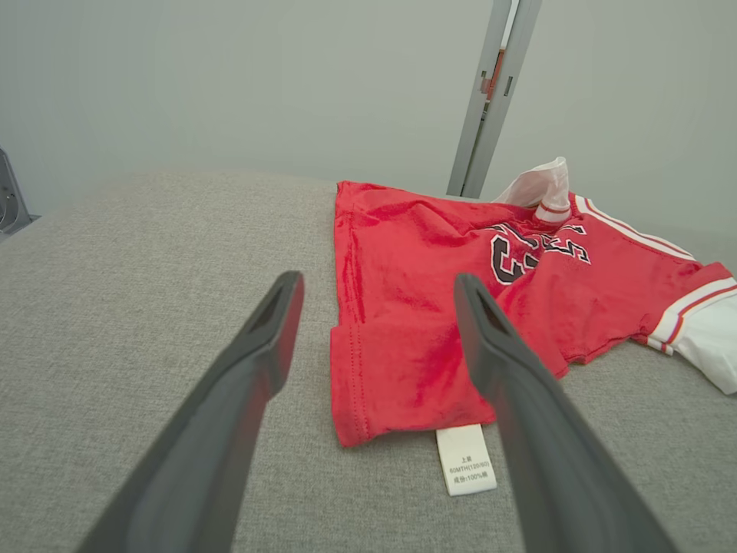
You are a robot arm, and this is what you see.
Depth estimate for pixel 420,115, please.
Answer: 73.2 cm
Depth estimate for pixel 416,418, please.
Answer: 19.6 cm
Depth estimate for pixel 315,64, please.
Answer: 68.3 cm
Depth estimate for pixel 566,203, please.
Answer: 38.9 cm
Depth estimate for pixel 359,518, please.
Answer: 17.7 cm
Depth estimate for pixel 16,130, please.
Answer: 75.8 cm
